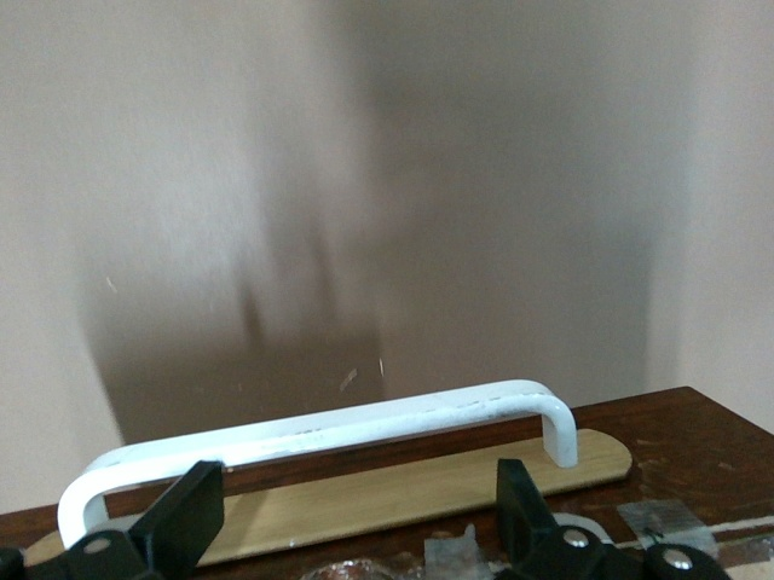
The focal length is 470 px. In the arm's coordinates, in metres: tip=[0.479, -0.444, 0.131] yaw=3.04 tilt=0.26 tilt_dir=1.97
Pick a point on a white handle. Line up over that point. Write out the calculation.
White handle: at (325, 442)
Where the gripper would land: (346, 327)
Offset right in the image ≈ -0.011 m
Offset up in the image ≈ 0.017 m (measured in the arm's xy plane; from this camera angle, the point appears below the landing spot)
Image right, in the arm's axes = (cos(yaw), sin(yaw)) = (cos(3.04), sin(3.04)) = (-0.995, 0.101)
Image up, in the arm's axes = (-sin(yaw), cos(yaw)) = (-0.101, -0.995)
Move = offset right × image right + offset up × image up = -0.011 × (-0.995, 0.101) + 0.017 × (-0.101, -0.995) = (0.009, -0.018) m
New position = tip + move = (0.479, -0.444) + (0.009, -0.018) = (0.488, -0.462) m
Length of the move = √(0.009² + (-0.018)²) = 0.02012 m
Lined up already (within 0.02 m)? 0.02012 ≥ 0.02, so no
